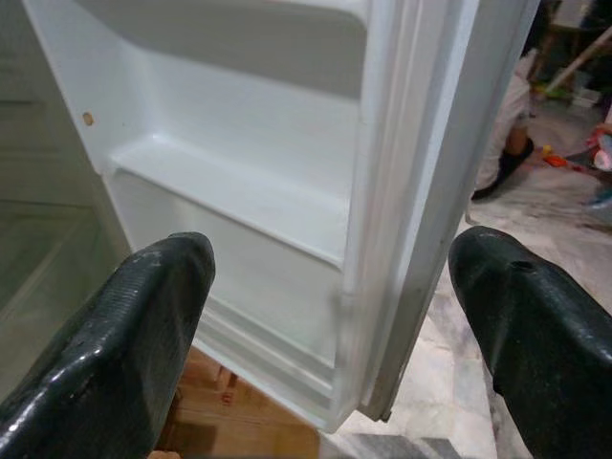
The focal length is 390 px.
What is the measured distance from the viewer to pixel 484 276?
0.09 meters

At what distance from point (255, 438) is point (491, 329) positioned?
3.044ft

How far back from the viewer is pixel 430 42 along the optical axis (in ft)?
0.74

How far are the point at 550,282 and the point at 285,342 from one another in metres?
0.45

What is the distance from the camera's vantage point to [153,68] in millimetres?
407

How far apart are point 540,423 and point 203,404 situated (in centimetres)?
98.5

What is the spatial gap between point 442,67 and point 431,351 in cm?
93.5

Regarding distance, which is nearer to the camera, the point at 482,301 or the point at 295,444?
the point at 482,301

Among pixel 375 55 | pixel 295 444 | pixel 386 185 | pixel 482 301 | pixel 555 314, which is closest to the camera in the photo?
pixel 555 314

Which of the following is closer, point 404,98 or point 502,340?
point 502,340

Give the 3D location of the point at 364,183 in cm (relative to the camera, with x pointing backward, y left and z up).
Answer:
(-25.0, -3.6, 3.0)

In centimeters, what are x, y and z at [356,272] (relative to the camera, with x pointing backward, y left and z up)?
(-30.6, -3.7, -3.3)

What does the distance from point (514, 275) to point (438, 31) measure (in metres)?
0.20

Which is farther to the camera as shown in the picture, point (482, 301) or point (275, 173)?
point (275, 173)

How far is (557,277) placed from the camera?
2.82 inches

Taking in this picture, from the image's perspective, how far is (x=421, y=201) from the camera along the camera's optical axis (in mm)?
298

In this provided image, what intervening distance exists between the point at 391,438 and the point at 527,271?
0.94 metres

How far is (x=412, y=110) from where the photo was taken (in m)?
0.24

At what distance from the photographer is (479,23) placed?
220 millimetres

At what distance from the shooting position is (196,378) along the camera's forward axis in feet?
2.71

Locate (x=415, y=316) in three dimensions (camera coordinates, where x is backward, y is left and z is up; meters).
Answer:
(-0.381, -0.105, -0.085)

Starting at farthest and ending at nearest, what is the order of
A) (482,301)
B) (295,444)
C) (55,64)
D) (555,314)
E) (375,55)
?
1. (295,444)
2. (55,64)
3. (375,55)
4. (482,301)
5. (555,314)

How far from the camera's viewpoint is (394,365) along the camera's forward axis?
434 mm
